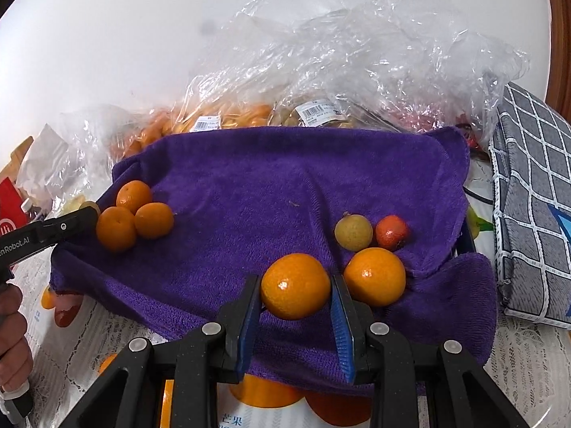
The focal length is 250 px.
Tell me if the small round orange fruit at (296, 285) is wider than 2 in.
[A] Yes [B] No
B

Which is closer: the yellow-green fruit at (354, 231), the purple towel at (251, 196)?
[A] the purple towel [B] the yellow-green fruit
B

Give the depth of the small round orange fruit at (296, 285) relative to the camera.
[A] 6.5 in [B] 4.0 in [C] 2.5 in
B

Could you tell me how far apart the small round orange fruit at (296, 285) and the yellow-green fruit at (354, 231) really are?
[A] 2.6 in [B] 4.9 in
A

